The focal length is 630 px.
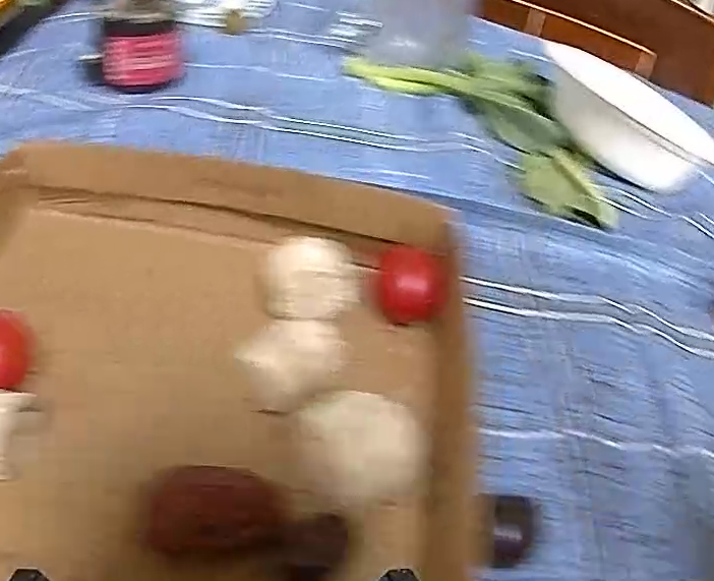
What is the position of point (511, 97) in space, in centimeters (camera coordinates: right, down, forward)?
(11.6, -14.2, 43.3)

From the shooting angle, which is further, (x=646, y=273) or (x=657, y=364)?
(x=646, y=273)

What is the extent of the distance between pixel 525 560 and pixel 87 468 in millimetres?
152

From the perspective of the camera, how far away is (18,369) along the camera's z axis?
189 mm

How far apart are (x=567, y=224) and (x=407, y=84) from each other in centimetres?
17.1

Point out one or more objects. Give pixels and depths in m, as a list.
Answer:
- cardboard tray [452, 383]: 0.224 m

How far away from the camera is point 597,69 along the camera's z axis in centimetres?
47.3

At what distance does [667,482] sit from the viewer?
0.240 meters

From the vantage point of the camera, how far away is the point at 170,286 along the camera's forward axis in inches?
9.98

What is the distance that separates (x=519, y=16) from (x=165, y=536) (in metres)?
0.977

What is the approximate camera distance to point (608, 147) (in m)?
0.405

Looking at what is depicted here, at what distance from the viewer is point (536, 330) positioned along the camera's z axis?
0.940ft

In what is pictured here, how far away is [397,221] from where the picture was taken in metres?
0.269

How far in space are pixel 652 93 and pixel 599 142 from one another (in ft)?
0.421

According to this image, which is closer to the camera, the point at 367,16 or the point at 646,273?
the point at 646,273

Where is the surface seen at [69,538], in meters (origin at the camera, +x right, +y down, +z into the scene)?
(-0.087, 0.075, 0.165)

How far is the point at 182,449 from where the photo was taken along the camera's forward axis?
198 mm

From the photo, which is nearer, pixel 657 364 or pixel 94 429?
pixel 94 429
